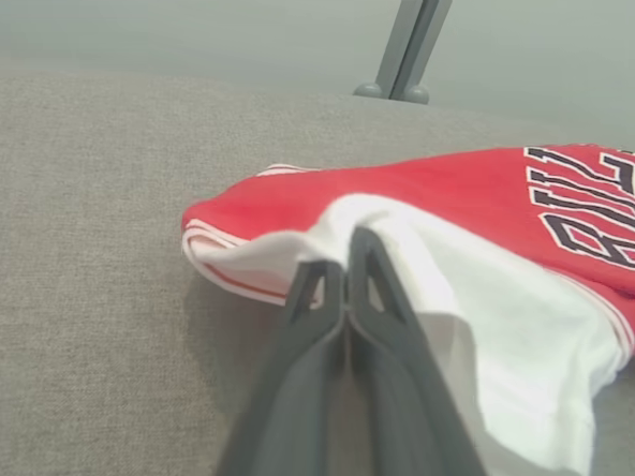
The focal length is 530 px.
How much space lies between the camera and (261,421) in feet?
0.222

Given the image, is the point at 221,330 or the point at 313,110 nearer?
the point at 221,330

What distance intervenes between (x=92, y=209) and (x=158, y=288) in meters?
0.056

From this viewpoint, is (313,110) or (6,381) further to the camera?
(313,110)

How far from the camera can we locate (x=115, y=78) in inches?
13.77

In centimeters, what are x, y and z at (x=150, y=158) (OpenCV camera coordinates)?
(-8.8, -4.3, 28.3)

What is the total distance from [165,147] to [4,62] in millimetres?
138

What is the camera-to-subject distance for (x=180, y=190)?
26.6 cm

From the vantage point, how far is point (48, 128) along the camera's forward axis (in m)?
0.286

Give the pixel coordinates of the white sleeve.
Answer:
(525, 330)

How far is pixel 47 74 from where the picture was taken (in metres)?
0.336

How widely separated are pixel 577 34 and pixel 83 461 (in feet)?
2.563

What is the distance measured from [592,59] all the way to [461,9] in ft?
0.780

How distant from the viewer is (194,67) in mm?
642

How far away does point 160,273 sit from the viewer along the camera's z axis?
0.225 metres

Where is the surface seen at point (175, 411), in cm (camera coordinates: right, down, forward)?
(-4.8, 5.8, 18.5)

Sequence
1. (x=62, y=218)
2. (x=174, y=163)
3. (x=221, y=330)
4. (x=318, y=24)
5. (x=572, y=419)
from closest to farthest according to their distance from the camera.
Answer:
(x=572, y=419) → (x=221, y=330) → (x=62, y=218) → (x=174, y=163) → (x=318, y=24)

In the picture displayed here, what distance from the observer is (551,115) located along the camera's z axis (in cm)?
79.5
